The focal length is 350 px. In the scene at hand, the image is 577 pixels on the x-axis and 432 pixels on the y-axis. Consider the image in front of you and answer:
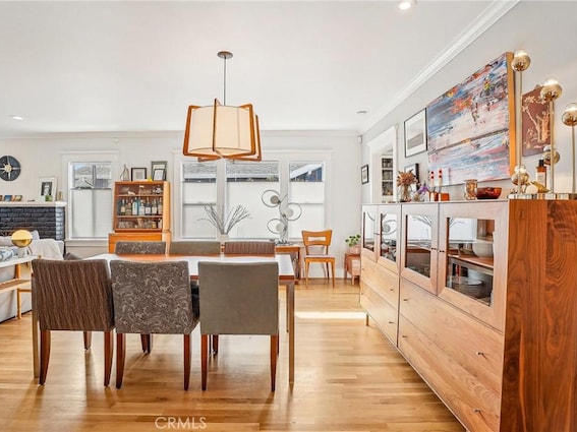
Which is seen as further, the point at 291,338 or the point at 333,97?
the point at 333,97

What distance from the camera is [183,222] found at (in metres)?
6.09

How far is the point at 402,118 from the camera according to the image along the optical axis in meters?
4.04

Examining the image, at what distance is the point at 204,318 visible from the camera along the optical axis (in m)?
2.29

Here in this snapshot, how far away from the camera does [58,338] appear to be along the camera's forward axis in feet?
10.4

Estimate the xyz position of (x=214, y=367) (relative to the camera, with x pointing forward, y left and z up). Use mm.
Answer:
(2656, 564, -1147)

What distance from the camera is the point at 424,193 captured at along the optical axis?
2877mm

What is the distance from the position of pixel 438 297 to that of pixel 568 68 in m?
1.35

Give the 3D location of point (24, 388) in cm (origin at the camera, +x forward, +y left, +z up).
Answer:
(230, 175, -115)

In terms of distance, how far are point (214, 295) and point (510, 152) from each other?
6.73 feet

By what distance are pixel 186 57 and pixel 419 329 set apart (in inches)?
109

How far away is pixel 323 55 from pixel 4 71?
2984mm

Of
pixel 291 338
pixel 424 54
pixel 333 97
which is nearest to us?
pixel 291 338

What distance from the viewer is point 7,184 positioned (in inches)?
240

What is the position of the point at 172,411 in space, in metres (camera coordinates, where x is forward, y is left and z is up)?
(2.09, 0.69, -1.17)

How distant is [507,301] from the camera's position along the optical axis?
146 centimetres

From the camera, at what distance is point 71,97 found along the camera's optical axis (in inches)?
158

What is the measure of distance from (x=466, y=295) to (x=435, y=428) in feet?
2.64

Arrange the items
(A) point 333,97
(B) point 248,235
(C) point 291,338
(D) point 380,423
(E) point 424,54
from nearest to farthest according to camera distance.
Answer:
(D) point 380,423
(C) point 291,338
(E) point 424,54
(A) point 333,97
(B) point 248,235

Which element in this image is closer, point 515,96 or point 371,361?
point 515,96

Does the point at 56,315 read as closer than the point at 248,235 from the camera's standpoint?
Yes

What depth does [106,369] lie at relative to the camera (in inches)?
91.7

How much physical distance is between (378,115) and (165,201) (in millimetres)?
3574
